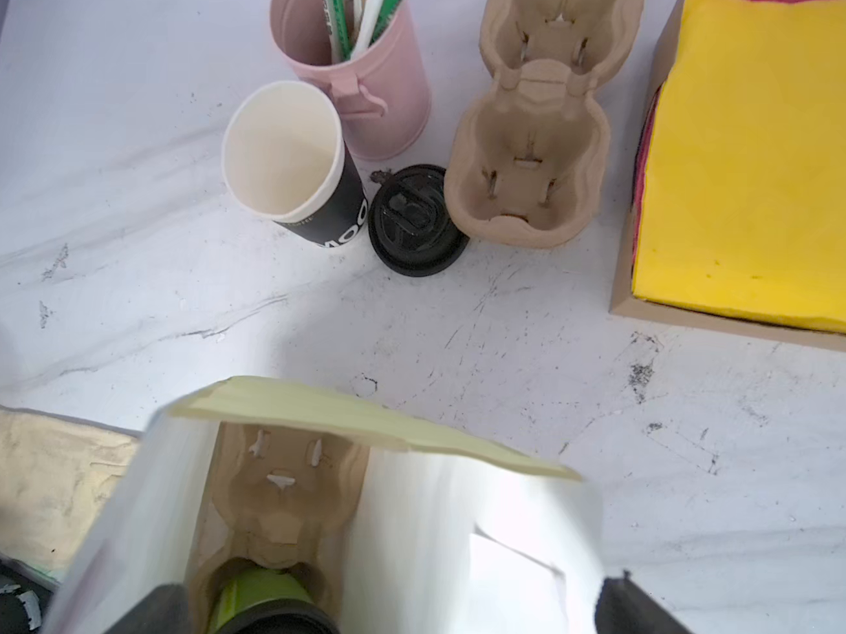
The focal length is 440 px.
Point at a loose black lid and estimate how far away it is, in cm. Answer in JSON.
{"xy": [415, 221], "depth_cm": 36.0}
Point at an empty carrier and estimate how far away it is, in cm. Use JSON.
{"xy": [533, 161], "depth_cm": 34.2}
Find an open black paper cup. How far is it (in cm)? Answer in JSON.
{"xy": [292, 161], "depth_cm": 33.6}
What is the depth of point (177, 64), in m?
0.453
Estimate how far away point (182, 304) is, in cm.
43.0
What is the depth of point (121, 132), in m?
0.465
